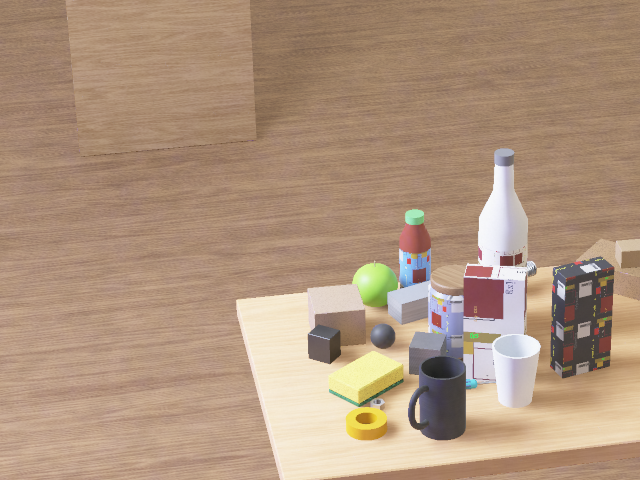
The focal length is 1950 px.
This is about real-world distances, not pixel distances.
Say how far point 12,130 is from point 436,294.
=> around 11.0 feet
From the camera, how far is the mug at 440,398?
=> around 9.1 feet
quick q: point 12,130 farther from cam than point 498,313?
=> yes
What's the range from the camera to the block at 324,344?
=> around 9.9 feet
